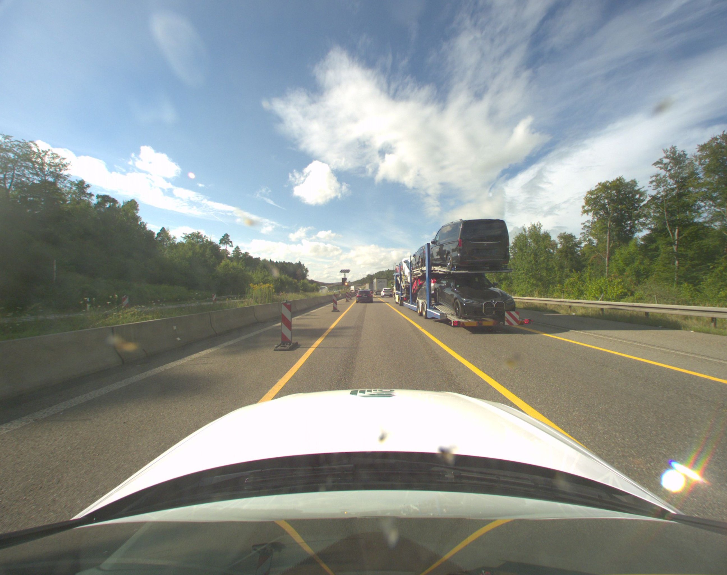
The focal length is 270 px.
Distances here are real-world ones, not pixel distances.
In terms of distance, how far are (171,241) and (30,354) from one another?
71.6 meters

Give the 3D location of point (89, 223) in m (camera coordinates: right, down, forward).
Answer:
(-46.23, -10.22, 45.12)

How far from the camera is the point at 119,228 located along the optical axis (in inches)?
1960

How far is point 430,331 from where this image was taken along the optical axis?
9.26 m

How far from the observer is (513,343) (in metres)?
7.24

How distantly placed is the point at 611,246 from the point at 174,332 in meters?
81.4

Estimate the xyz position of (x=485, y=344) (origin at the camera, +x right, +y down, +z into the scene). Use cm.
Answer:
(310, 151, 718)

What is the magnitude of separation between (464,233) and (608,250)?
2920 inches

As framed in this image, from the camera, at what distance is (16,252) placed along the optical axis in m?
21.8

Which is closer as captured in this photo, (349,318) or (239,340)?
(239,340)

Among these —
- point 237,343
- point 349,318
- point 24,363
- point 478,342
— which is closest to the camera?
point 24,363

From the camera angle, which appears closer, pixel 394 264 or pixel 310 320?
pixel 310 320

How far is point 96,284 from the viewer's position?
31760 mm

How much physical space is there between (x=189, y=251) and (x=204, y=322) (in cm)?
7991

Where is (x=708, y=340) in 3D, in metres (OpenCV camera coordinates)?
(8.55, 1.35, 6.84)

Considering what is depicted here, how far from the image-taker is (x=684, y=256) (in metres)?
51.9

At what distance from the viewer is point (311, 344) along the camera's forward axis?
24.5 ft

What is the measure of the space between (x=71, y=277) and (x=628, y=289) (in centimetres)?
4997

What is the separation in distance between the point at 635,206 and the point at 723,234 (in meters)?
19.9

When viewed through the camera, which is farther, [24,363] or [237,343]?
[237,343]

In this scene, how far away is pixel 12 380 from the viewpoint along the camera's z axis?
13.6 feet

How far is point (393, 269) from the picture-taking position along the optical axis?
2745 cm

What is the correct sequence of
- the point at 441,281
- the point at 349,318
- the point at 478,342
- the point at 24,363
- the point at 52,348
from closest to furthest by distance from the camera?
the point at 24,363 < the point at 52,348 < the point at 478,342 < the point at 441,281 < the point at 349,318
